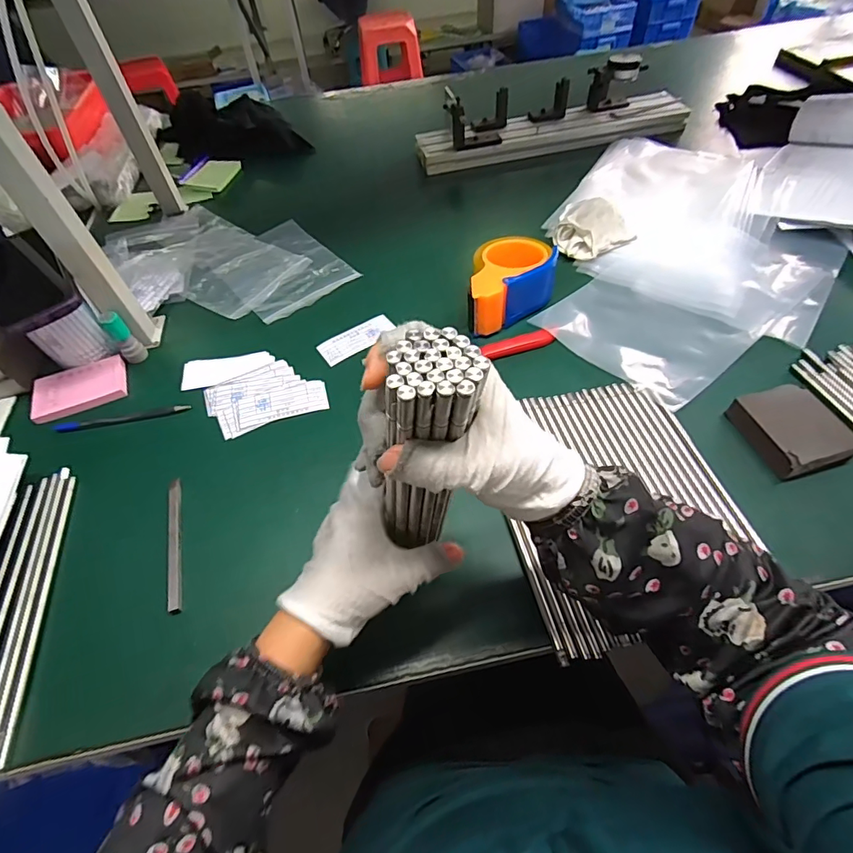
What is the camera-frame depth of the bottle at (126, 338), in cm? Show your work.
Edges: (103, 314), (142, 362)
True span parallel to the image plane: about 7.4 cm
Span in pixels = sqrt((142 - 103)^2 + (362 - 314)^2) = 62 px
Focal length: about 470 px
Depth = focal length * true span / span in pixels = 470 * 7.4 / 62 = 56.1 cm
